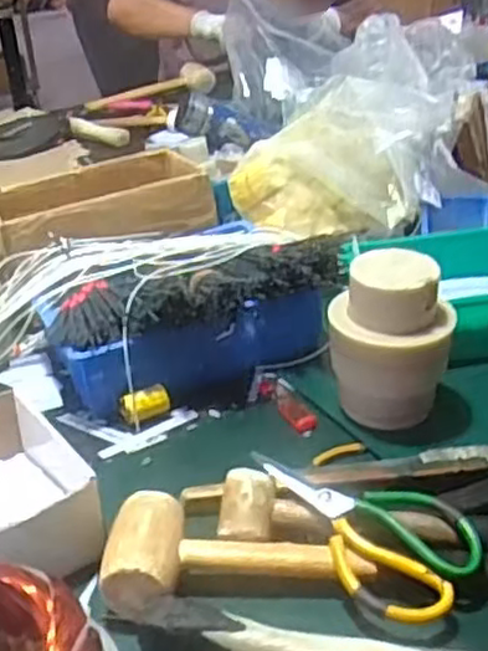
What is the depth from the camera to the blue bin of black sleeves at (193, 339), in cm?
89.0
